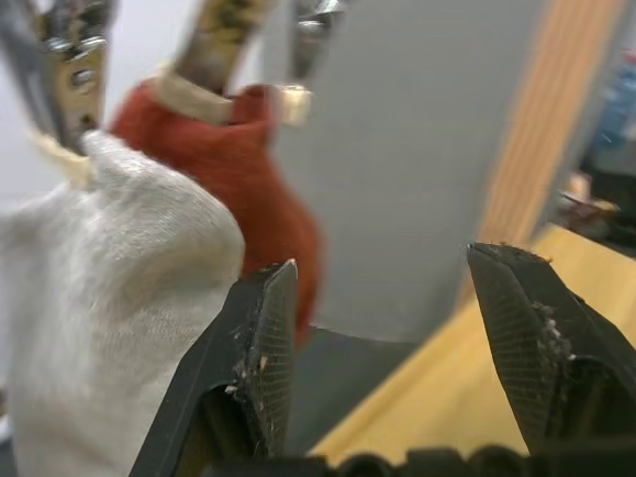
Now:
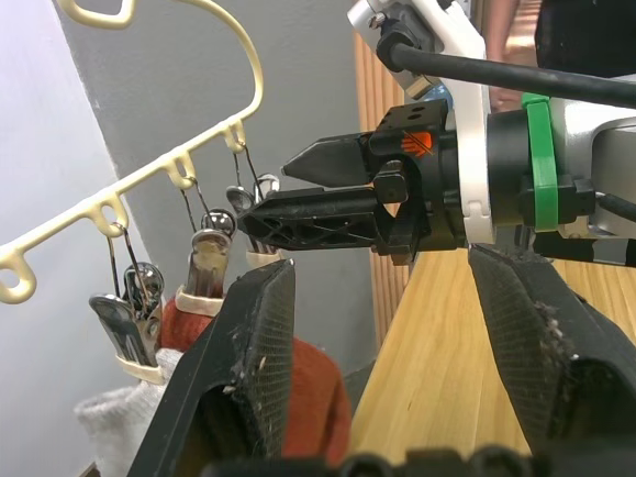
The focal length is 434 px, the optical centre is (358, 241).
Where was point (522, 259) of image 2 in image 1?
on the gripper
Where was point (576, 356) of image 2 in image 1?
on the gripper
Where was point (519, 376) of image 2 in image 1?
on the gripper
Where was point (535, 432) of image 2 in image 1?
on the gripper
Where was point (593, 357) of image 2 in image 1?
on the gripper
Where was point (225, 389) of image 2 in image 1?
on the gripper
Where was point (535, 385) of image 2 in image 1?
on the gripper
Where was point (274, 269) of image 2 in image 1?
on the gripper
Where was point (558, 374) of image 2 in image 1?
on the gripper
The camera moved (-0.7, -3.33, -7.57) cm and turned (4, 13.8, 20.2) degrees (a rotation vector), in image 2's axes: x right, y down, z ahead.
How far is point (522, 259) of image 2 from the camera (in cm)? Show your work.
Match in image 1: it moves with the camera, so can't triangulate
Estimated depth ≈ 8.5 cm
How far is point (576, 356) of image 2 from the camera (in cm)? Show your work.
Match in image 1: it moves with the camera, so can't triangulate
Estimated depth ≈ 6.3 cm
